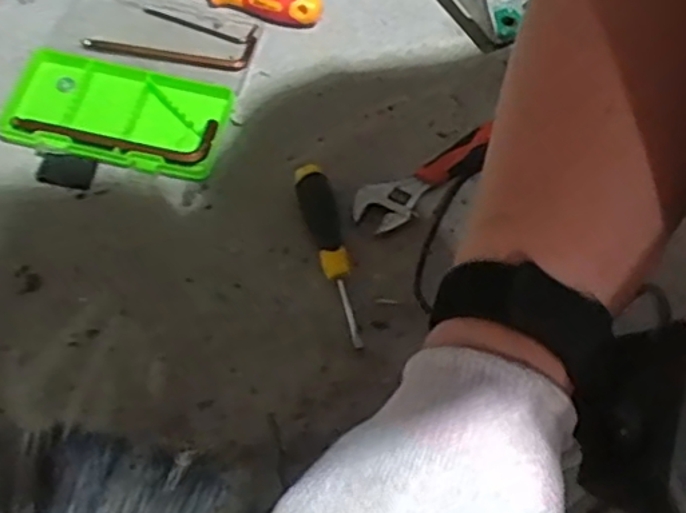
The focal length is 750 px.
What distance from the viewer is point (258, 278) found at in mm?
602

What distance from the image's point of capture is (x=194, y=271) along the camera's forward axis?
0.601 m

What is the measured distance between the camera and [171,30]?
28.72 inches

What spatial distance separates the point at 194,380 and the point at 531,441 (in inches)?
14.64

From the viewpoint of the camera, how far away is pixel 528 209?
0.875ft

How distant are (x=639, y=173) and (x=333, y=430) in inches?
13.11

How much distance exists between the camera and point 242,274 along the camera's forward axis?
1.977 feet

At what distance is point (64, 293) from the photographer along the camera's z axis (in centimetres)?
58.1

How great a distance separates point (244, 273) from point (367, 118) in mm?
191

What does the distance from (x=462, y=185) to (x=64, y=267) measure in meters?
0.333

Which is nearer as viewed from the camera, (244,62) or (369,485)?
(369,485)

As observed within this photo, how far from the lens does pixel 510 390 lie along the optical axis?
0.231 metres

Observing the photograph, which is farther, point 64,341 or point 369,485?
point 64,341

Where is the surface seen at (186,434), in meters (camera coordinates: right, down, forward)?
(-0.112, 0.128, 0.534)

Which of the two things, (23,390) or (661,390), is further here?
(23,390)

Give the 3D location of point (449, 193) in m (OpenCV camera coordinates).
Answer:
(0.092, -0.055, 0.644)

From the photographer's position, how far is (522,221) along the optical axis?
0.264m

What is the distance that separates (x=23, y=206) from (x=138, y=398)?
201 mm

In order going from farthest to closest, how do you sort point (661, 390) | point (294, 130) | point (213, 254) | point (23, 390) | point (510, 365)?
point (294, 130) → point (213, 254) → point (23, 390) → point (661, 390) → point (510, 365)

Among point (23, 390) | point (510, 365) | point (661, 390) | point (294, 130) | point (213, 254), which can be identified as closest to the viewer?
point (510, 365)

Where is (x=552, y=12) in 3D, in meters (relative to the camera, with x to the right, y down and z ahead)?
(0.086, -0.101, 0.309)

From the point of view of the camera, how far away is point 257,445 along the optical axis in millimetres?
528

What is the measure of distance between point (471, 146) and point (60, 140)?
352mm
